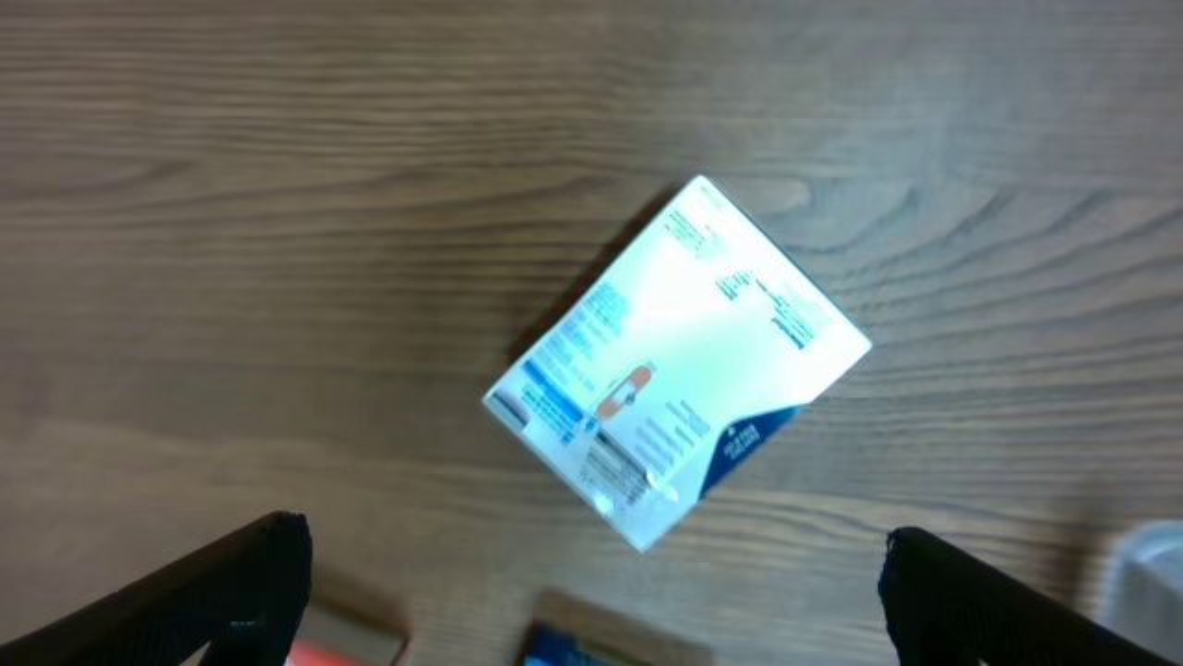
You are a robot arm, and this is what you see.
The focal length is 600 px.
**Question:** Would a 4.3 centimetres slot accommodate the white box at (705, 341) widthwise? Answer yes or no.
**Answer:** no

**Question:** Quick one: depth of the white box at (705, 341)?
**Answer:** around 201 millimetres

